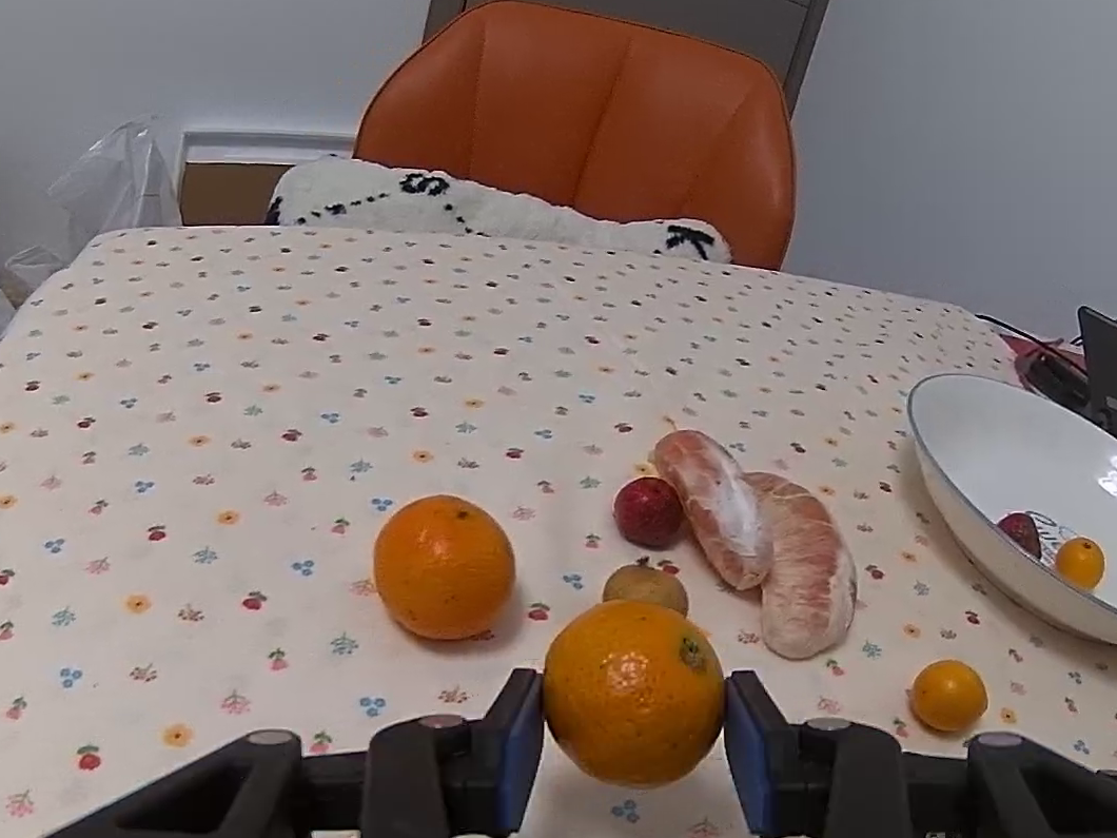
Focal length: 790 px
1. Would pushing the red fruit at (648, 514) to the right, as seen from the camera, move it toward the orange at (444, 566)?
A: yes
B: no
B
2. To look directly at the white plate at (994, 448), should a person facing the camera head-on turn right or left?
A: left
B: right
A
3. If you walked around to the far side and faced the camera, would the red fruit at (648, 514) be on your left or right relative to the orange at (444, 566)?
A: left
B: right
A
